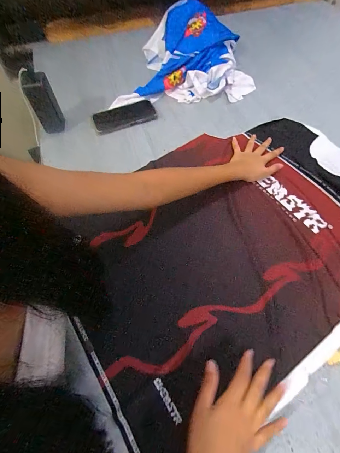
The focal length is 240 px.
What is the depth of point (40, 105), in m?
0.57
